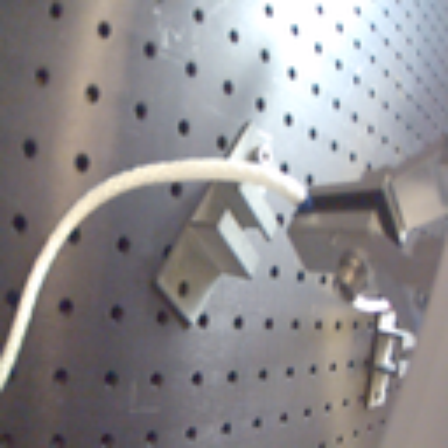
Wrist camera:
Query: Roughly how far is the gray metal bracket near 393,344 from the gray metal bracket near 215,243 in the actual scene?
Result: 9.3 in.
